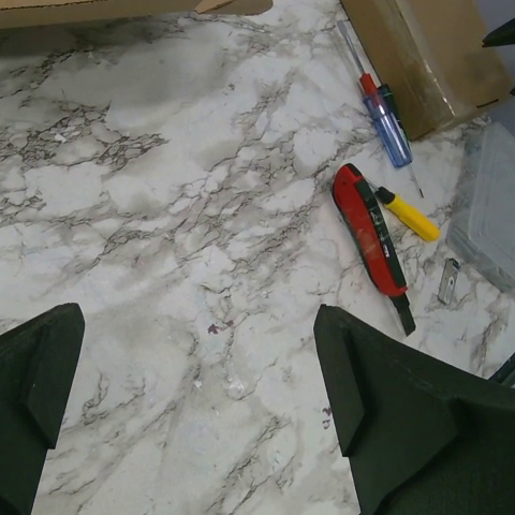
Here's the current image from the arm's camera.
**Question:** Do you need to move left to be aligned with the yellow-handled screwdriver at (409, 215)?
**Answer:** no

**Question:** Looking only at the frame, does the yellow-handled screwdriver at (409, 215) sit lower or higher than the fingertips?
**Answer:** higher

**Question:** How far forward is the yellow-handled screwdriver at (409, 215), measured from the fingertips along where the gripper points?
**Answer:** approximately 27.1 centimeters

